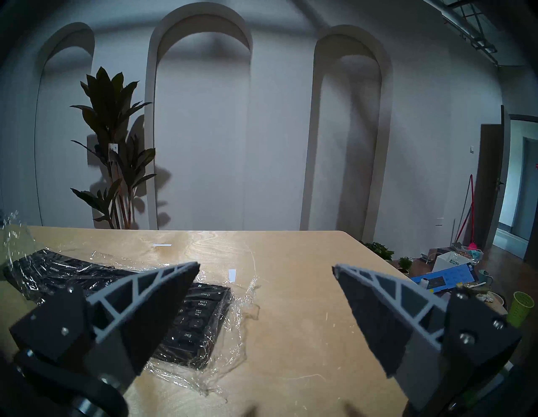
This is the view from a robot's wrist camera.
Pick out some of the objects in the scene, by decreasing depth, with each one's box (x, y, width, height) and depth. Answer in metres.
small green plant: [398, 257, 14, 14], 1.784 m
white box: [432, 252, 40, 20], 1.376 m
tall green potted plant: [71, 67, 85, 162], 1.226 m
clear plastic wrap: [0, 214, 257, 182], 0.218 m

